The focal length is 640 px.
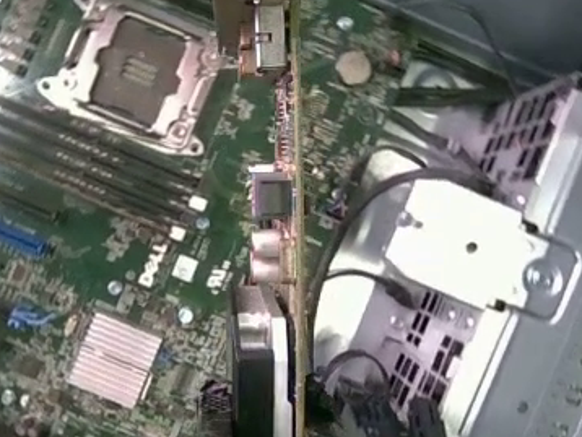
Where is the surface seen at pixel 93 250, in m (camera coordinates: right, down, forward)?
(-0.115, 0.019, 0.363)

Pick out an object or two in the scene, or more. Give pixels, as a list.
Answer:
- gpu (270, 213)

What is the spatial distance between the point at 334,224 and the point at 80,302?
6.07 inches

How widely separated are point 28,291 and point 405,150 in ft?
0.786

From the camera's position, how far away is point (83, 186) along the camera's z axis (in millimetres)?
360

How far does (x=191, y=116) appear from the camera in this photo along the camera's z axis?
0.366 meters

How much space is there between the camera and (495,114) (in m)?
0.402

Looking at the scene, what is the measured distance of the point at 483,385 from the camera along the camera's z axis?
0.304m

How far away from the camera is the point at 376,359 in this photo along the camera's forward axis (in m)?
0.365

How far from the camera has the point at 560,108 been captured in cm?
31.5

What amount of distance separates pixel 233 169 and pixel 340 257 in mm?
82

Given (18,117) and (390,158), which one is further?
(390,158)

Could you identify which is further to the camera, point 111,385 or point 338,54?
point 338,54

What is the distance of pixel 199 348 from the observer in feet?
1.212

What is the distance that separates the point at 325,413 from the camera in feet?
0.461

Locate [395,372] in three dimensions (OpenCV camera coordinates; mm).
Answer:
(61, 91, 381)
